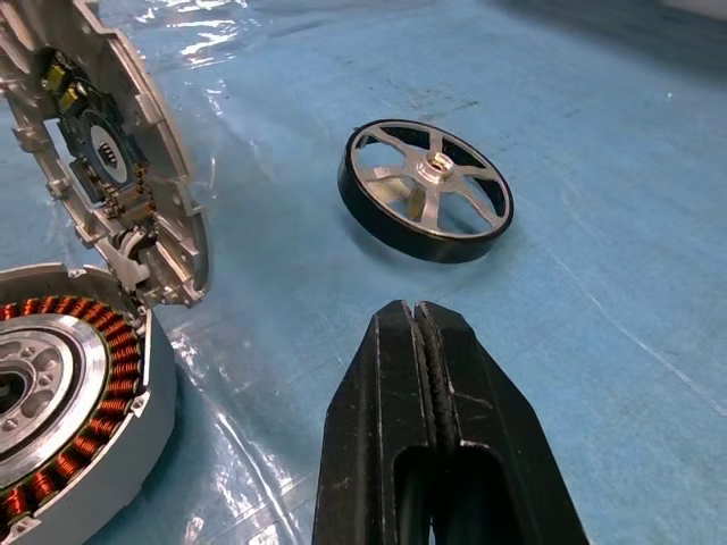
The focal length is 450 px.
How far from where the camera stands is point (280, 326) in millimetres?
184

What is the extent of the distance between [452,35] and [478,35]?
0.080 feet

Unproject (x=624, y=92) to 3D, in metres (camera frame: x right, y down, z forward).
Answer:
(0.199, -0.139, 0.335)

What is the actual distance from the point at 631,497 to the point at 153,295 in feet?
0.528

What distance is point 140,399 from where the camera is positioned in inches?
4.91

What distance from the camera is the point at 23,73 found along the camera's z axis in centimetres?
11.9

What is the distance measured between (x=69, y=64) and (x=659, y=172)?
0.290 metres

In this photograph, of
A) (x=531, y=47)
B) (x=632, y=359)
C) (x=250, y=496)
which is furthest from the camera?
(x=531, y=47)

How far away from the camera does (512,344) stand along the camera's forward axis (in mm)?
178

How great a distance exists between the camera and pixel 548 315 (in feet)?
0.618

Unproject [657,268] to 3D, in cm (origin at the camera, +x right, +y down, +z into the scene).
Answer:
(13.8, -0.4, 20.7)

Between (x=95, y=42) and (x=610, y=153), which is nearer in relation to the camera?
(x=95, y=42)

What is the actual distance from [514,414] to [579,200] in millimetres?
210

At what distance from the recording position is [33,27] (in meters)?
0.106

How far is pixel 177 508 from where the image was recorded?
0.137 meters

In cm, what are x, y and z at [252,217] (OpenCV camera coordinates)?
(-5.4, -3.1, 23.1)

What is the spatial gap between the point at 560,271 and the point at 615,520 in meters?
0.105

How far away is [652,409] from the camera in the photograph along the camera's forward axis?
0.524ft

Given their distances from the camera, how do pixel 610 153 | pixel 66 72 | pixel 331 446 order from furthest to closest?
1. pixel 610 153
2. pixel 66 72
3. pixel 331 446

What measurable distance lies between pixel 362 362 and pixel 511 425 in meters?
0.024

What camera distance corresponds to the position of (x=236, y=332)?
0.182 meters

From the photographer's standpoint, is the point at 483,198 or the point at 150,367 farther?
the point at 483,198
